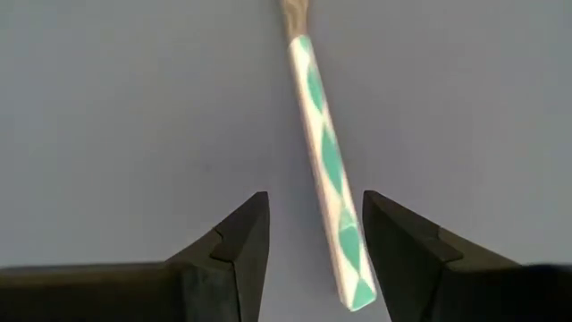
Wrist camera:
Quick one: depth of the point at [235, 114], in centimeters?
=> 12.7 centimetres.
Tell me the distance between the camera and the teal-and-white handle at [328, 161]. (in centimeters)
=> 12.4 centimetres.
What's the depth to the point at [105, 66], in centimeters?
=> 11.9 centimetres.
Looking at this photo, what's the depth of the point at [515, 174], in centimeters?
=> 14.3 centimetres.
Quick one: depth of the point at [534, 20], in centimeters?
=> 13.3 centimetres.
